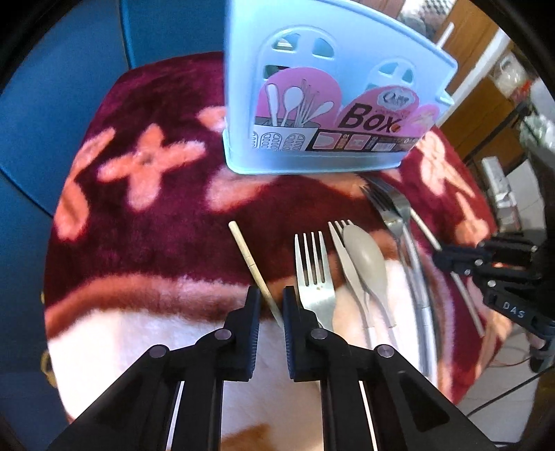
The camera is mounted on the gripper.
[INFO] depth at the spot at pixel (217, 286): 0.124 m
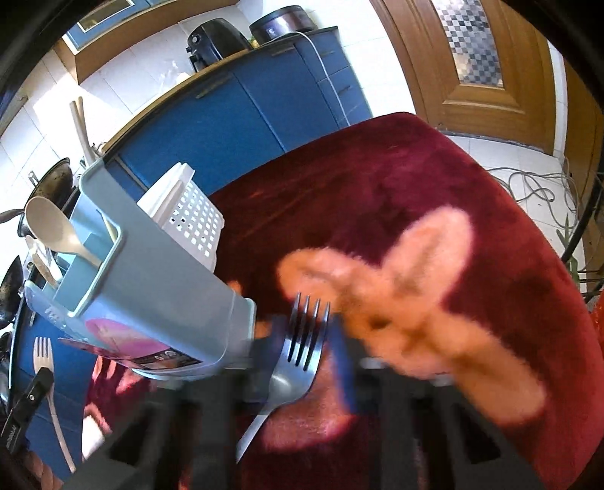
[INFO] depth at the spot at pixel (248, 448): 0.095 m
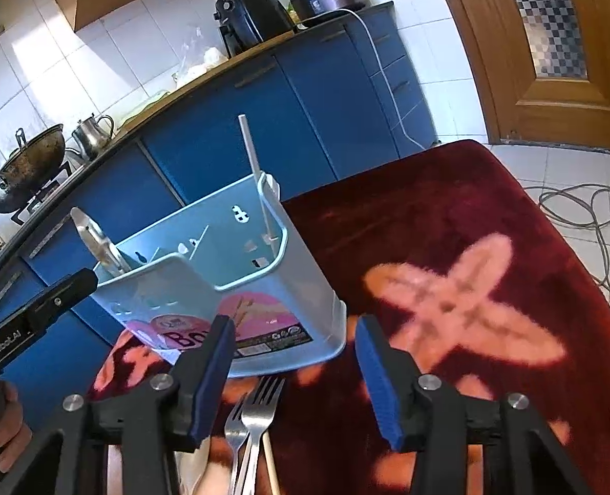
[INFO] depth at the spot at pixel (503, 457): 0.051 m
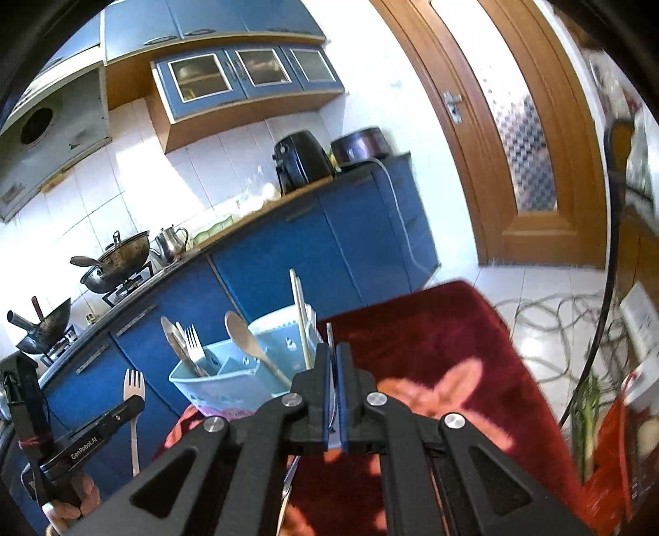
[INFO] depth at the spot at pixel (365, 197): 1.100 m
